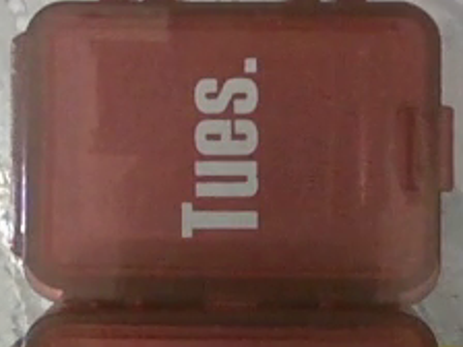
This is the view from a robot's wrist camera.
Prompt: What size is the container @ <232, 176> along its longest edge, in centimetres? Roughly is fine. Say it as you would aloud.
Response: Four centimetres.

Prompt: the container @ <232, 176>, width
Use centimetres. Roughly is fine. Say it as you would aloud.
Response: Three centimetres.

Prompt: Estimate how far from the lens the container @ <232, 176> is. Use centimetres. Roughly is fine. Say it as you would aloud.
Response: Seven centimetres.

